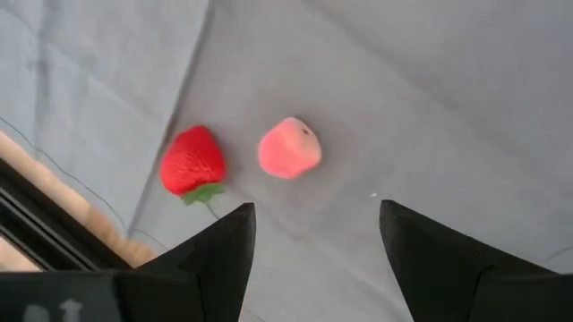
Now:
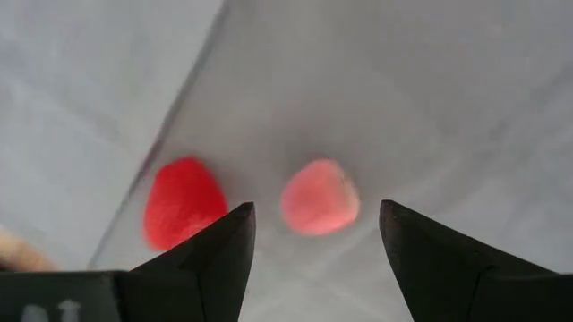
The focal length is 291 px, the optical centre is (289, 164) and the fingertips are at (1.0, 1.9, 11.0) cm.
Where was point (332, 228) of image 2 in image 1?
[300, 172]
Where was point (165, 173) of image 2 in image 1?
[182, 138]
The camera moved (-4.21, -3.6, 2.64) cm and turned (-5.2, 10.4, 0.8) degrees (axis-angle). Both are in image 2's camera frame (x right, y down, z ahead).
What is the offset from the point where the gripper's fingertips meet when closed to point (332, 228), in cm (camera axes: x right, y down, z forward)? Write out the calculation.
Match in image 1: (300, 172)
Lens distortion: small
Without the rotation = (300, 172) rotated by (5.2, -10.4, -0.8) degrees = (247, 146)
Shift in x = 247 - 332 = -85 px
Pixels from centre = 247 - 289 = -42 px
Depth = (focal length × move right - pixels from centre × move ahead) / shift = (291 × (-4.21) - (-42) × 2.64) / (-85) = (-1225.11 - (-110.88)) / (-85) = -1114.23 / (-85) = 13.1 cm
Right of the camera = (x - centre x) × depth / focal length = (332 - 289) × 13.1 / 291 = 1.9 cm
Down from the camera = (y - centre y) × depth / focal length = (228 - 164) × 13.1 / 291 = 2.9 cm
Offset = (right, down, depth) - fingertips = (1.9, 2.9, 13.1) - (1.0, 1.9, 11.0) = (0.9, 1.0, 2.1) cm
Between the fingers? no
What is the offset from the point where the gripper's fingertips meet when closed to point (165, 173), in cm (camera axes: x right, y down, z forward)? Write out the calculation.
Match in image 1: (182, 138)
Lens distortion: small
Without the rotation = (182, 138) rotated by (5.2, -10.4, -0.8) degrees = (114, 109)
Shift in y = 109 - 173 = -64 px
Pixels from centre = 109 - 164 = -55 px
Depth = (focal length × move down - pixels from centre × move ahead) / shift = (291 × (-3.6) - (-55) × 2.64) / (-64) = (-1047.6 - (-145.2)) / (-64) = -902.4 / (-64) = 14.1 cm
Right of the camera = (x - centre x) × depth / focal length = (165 - 289) × 14.1 / 291 = -6.0 cm
Down from the camera = (y - centre y) × depth / focal length = (173 - 164) × 14.1 / 291 = 0.4 cm
Offset = (right, down, depth) - fingertips = (-6.0, 0.4, 14.1) - (1.0, 1.9, 11.0) = (-7.0, -1.5, 3.1) cm
Between the fingers? no
